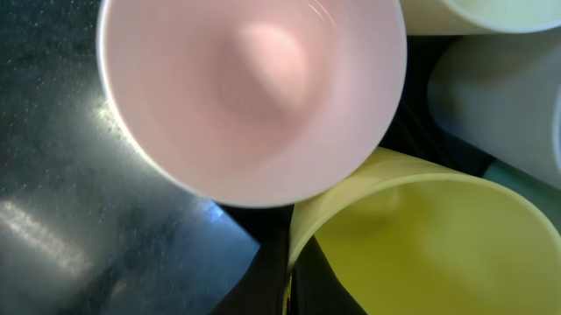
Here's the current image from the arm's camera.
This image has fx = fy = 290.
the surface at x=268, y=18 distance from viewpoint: 5.1 inches
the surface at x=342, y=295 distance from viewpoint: 2.4 inches
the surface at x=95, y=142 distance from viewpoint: 6.1 inches
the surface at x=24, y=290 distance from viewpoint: 6.7 inches
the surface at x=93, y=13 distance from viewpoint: 5.6 inches
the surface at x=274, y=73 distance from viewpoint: 5.4 inches
